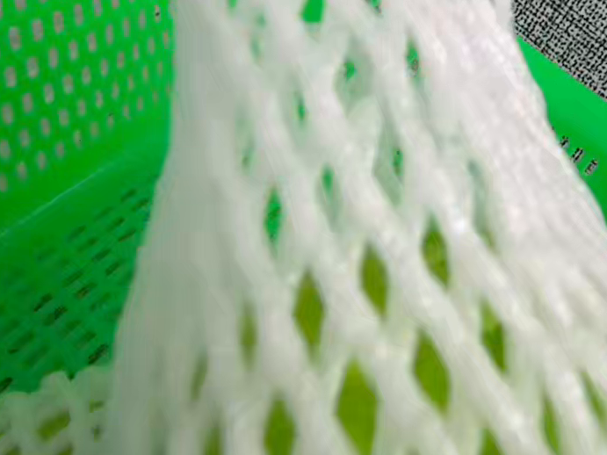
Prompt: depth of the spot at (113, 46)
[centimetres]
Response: 22.5 cm.

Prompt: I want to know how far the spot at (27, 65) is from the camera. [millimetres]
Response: 203 mm.

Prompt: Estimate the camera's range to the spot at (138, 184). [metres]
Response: 0.251 m.

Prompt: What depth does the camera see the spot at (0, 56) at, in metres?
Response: 0.194 m.

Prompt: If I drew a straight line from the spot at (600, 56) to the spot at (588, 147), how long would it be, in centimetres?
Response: 16.4 cm.

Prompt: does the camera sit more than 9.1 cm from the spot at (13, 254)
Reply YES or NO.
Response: YES.

